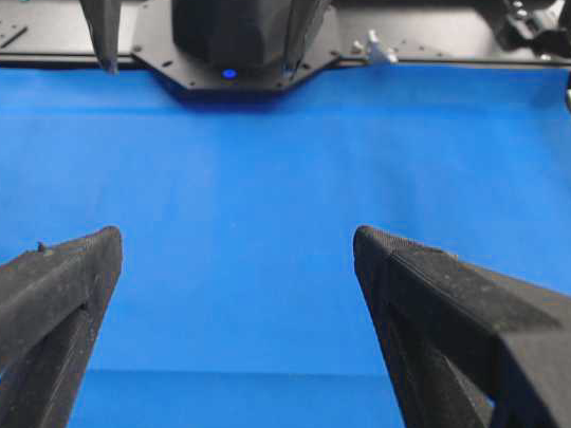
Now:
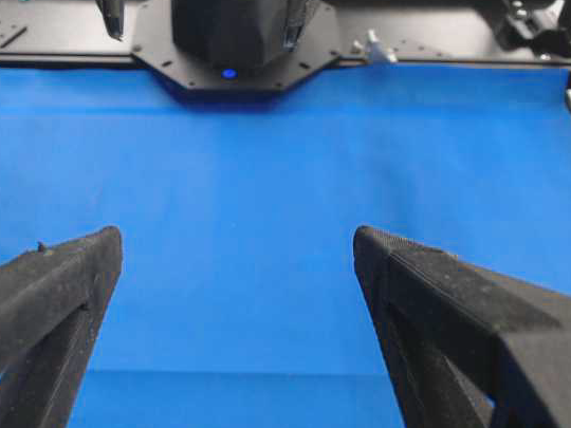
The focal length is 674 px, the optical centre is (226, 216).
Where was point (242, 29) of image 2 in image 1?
[242, 28]
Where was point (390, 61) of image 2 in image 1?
[391, 61]
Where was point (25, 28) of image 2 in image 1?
[26, 28]
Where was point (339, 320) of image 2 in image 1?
[340, 320]
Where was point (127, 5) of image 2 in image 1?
[126, 6]
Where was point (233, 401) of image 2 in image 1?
[233, 401]
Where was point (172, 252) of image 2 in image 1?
[172, 251]
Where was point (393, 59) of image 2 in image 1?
[394, 59]
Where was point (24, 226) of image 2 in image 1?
[24, 226]
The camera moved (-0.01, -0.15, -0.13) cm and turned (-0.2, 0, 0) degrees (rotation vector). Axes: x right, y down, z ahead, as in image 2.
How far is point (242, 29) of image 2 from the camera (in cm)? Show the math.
In image 1: (242, 28)
Lens distortion: small
Without the rotation = (242, 28) rotated by (0.2, 0, 0) degrees = (242, 25)
Shift in y = 25 - 29 = -4 px, too small to triangulate
Estimated depth ~ 60.2 cm
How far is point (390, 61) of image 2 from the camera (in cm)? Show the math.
In image 1: (391, 61)
Lens distortion: small
Without the rotation = (391, 61) rotated by (0.2, 0, 0) degrees = (391, 59)
Shift in y = 59 - 61 = -2 px, too small to triangulate
Estimated depth ~ 63.5 cm
